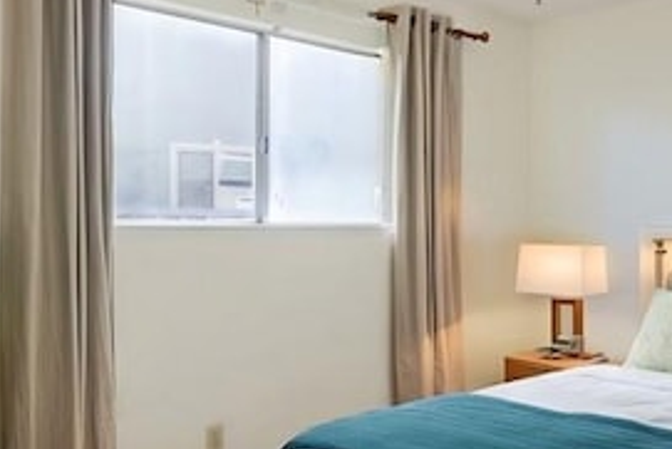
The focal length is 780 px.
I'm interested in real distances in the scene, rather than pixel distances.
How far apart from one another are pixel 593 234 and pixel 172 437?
2.42 meters

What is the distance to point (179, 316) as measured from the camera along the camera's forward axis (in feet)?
10.9

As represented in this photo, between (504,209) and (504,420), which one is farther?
(504,209)

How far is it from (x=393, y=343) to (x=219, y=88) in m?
1.45

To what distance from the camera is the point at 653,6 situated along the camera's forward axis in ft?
12.9

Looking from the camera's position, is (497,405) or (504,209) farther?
(504,209)

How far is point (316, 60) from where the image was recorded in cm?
384

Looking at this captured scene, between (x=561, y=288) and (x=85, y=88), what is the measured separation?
91.1 inches

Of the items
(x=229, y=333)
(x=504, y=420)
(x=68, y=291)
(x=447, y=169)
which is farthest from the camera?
(x=447, y=169)

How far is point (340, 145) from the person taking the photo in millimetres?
3892

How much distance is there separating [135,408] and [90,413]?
0.25 metres

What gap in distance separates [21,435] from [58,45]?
134cm

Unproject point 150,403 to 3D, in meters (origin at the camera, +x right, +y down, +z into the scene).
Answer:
(-0.70, 0.71, 3.23)

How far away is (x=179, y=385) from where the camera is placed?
331cm

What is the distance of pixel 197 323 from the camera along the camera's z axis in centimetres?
336

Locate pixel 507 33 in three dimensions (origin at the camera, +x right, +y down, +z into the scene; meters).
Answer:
(1.01, -1.12, 4.49)

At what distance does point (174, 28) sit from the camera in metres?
3.45

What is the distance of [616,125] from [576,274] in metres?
0.90

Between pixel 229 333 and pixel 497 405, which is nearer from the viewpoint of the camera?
pixel 497 405

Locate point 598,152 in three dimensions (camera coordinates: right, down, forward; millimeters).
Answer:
(1475, -408, 4174)

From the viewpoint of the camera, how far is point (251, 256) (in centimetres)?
352

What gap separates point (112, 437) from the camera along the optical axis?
9.91 feet

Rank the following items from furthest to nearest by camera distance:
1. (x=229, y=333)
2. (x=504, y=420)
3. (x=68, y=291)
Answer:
(x=229, y=333) > (x=68, y=291) > (x=504, y=420)
